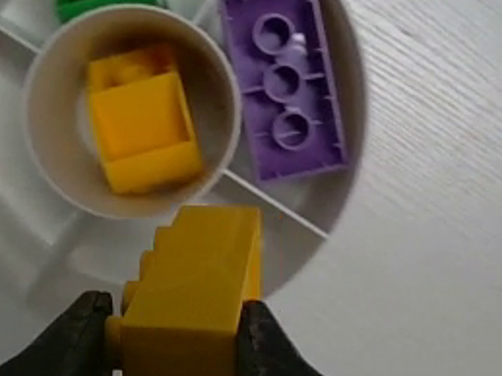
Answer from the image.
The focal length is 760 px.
In the image, which direction should the orange lego located at (136, 101) be nudged to increase its distance from the purple brick located at (276, 30), left or right? -> left
For a loop over y counting up from 0 in top-left-origin pixel coordinates, which is reached first, the orange lego located at (136, 101) or the purple brick located at (276, 30)? -> the purple brick
